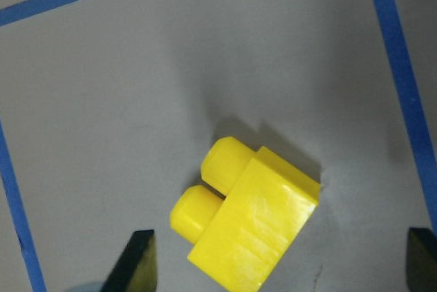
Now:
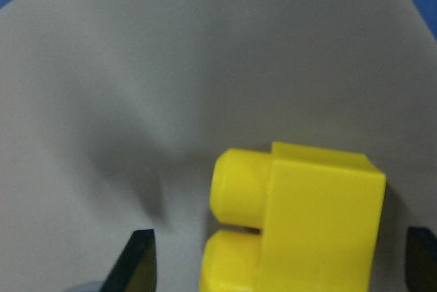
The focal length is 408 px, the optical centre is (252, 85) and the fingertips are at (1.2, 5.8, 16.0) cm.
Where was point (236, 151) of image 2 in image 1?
[233, 140]
